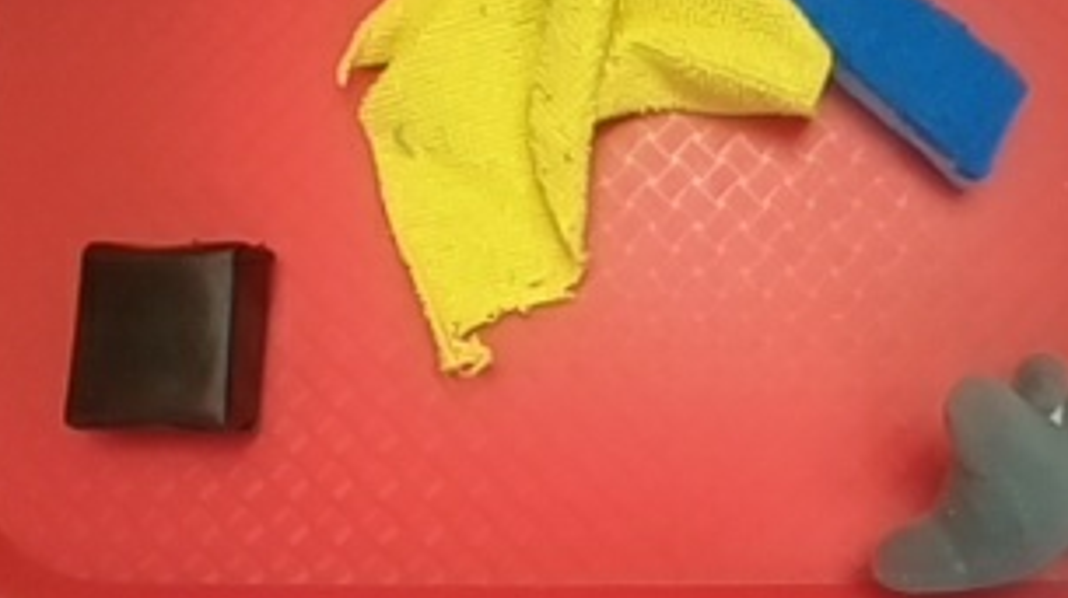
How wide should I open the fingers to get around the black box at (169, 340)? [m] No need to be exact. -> about 0.04 m
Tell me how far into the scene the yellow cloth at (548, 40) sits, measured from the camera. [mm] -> about 277 mm
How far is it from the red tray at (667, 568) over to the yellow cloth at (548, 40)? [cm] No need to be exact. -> about 13 cm
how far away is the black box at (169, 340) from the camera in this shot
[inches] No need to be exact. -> about 11 in
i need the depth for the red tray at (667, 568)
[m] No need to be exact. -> about 0.29 m
